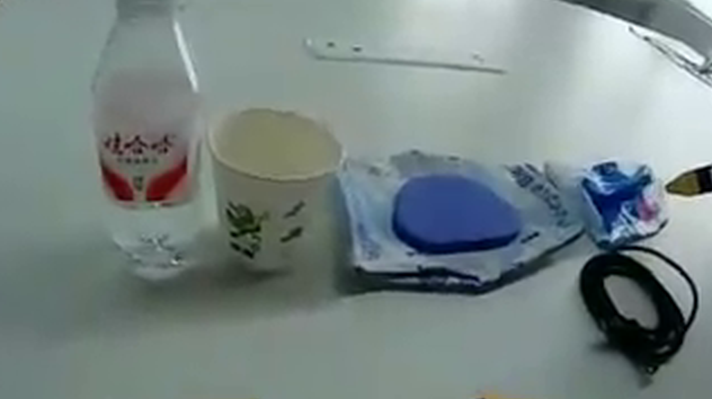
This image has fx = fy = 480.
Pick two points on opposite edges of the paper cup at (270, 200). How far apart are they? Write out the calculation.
Physical size ≈ 9.5 cm
Endpoints: (265, 269), (277, 110)
Apparent size = sqrt((277 - 265)^2 + (269 - 110)^2) = 159 px
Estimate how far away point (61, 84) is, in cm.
38.2
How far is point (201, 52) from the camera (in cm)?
48.2
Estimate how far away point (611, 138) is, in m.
0.583
